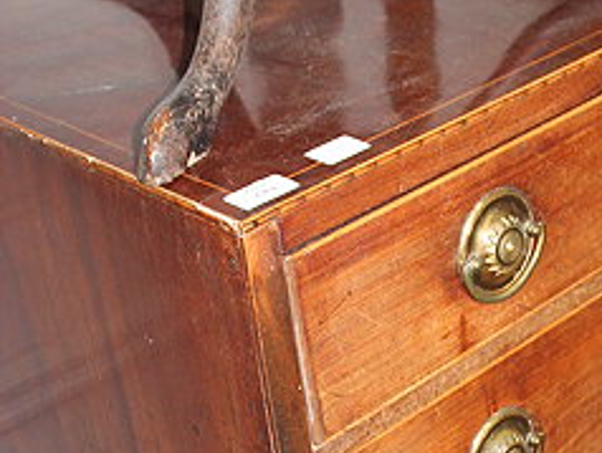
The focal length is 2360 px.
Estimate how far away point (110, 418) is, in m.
1.70
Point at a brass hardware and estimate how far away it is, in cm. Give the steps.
Pixel: (499, 244)
Endpoints: (481, 299), (517, 188)
Apparent size = √((517 − 481)² + (299 − 188)²) = 117 px
Physical size ≈ 8.0 cm
Depth = focal length × physical size / apparent size = 2360 × 8.0 / 117 = 161.4 cm
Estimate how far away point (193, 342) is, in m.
1.56
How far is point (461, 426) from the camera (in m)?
1.67
